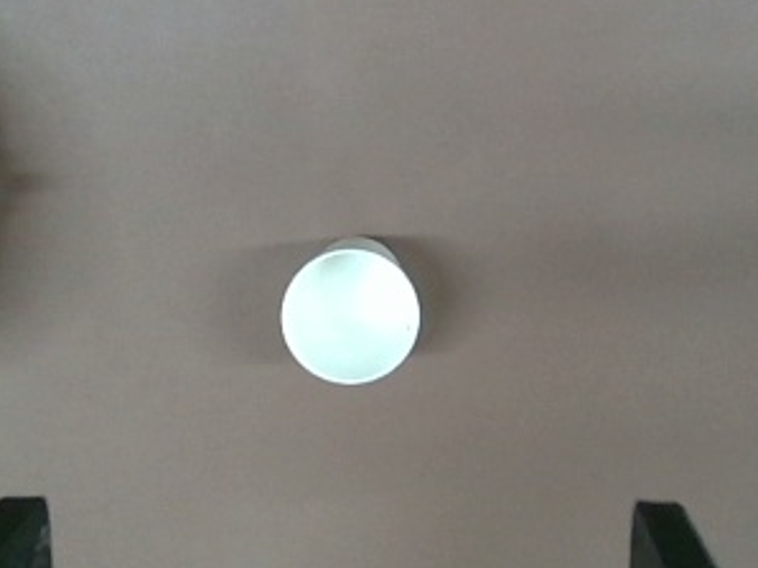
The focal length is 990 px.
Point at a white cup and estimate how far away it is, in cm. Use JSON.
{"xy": [352, 312], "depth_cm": 54.7}
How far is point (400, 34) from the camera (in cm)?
60.8
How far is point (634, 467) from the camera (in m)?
0.651
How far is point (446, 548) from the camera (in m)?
0.659
